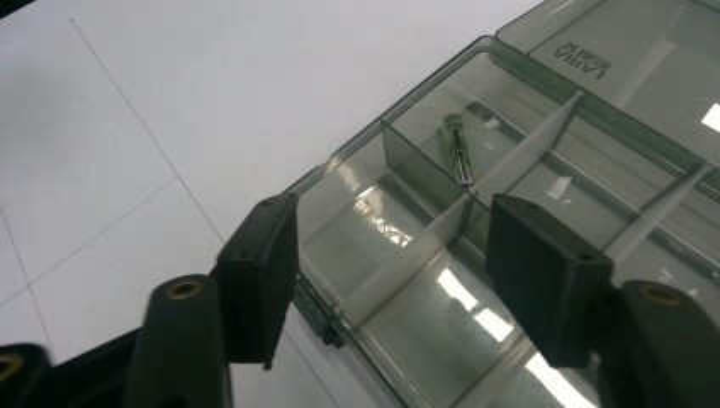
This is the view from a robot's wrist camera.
1. Camera-to-pale divider at [528, 140] range?
13.7 cm
2. Give me the range from the camera to the spot at [89, 50].
26.5 cm
3. Looking at this photo, is the spot at [663, 31] or the spot at [590, 199] farther from where the picture was taken?
the spot at [663, 31]
